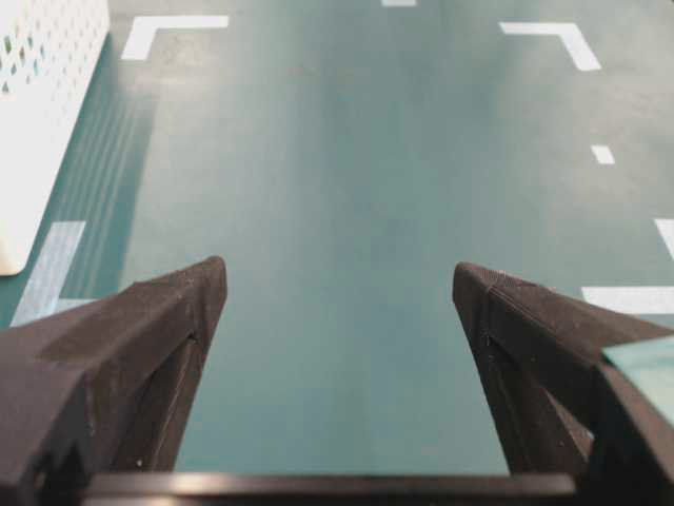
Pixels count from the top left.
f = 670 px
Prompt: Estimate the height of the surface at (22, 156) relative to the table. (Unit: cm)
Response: 4.6

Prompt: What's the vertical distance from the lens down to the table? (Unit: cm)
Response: 26.2

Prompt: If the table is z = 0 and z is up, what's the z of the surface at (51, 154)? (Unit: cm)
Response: 1.9

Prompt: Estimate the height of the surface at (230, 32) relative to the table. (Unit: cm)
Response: 0.0

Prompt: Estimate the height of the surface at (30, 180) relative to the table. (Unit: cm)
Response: 3.0

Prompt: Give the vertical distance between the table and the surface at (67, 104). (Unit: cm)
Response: 2.2

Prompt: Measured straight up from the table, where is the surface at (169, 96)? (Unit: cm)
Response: 0.0

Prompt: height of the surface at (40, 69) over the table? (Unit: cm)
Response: 6.5

